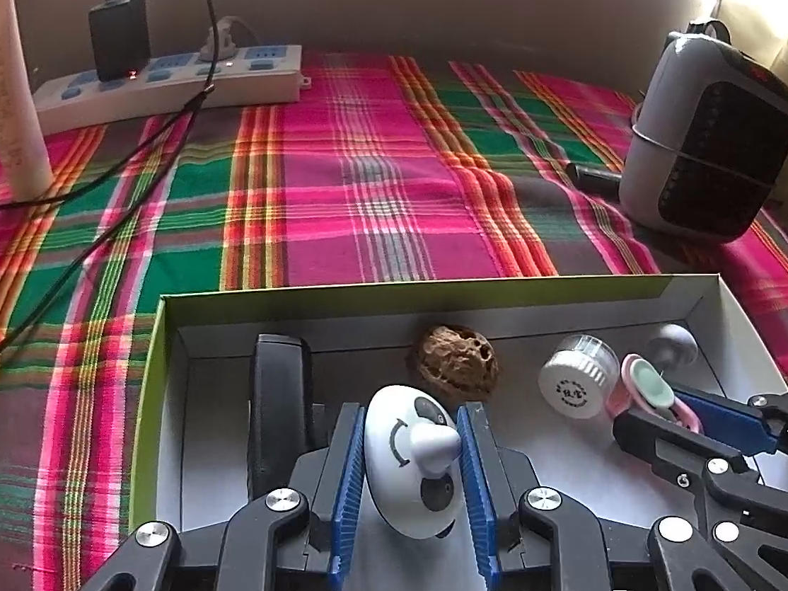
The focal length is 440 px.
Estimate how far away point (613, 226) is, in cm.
24.8
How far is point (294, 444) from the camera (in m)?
0.11
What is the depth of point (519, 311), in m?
0.16
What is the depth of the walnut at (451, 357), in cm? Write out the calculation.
Real size ≈ 2.9 cm
Endpoints: (419, 339), (495, 384)
Size in pixels = √((495 - 419)² + (384 - 339)²) = 88 px
Distance from the camera = focal length · real size / size in pixels = 440 · 2.9 / 88 = 14.5 cm
